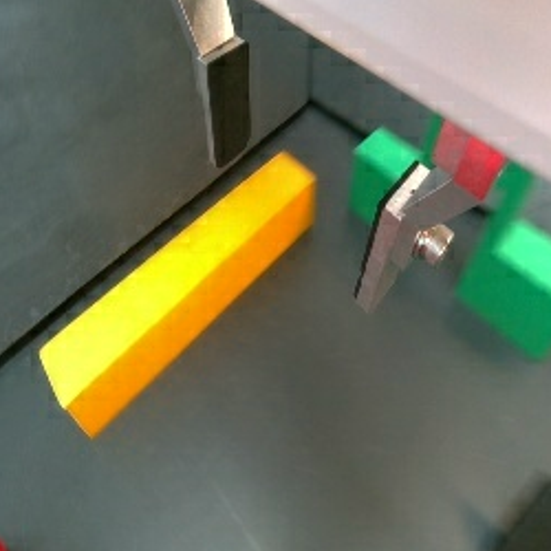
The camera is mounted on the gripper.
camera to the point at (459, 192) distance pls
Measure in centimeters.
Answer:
9.7 centimeters
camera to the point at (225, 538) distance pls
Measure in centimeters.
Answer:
18.1 centimeters
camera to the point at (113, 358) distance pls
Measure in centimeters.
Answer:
19.5 centimeters
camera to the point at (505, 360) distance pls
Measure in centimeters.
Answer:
22.7 centimeters
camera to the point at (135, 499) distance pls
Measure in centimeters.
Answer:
19.2 centimeters
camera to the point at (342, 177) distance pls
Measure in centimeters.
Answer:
31.9 centimeters
